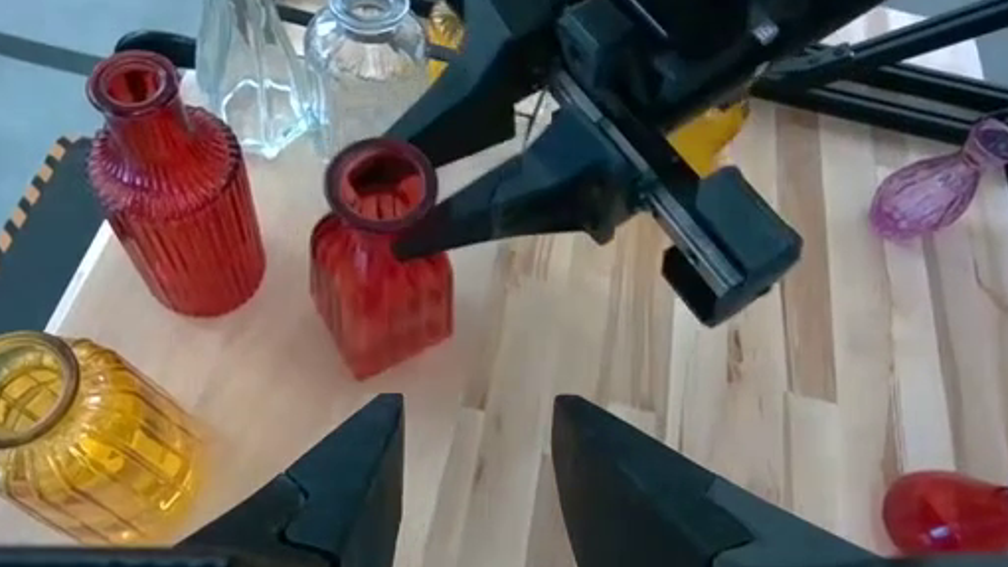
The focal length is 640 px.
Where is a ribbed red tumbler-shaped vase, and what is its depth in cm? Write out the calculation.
Location: (168, 164)
Opposite edges: (106, 216), (241, 149)
Size in pixels = √((241 − 106)² + (216 − 149)²) = 151 px
Real size ≈ 5.7 cm
Depth = focal length × real size / size in pixels = 640 × 5.7 / 151 = 24.2 cm
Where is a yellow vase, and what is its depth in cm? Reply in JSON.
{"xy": [80, 443], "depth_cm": 19.6}
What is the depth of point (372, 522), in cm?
7.3
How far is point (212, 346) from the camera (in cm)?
30.8
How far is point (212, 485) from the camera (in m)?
0.281
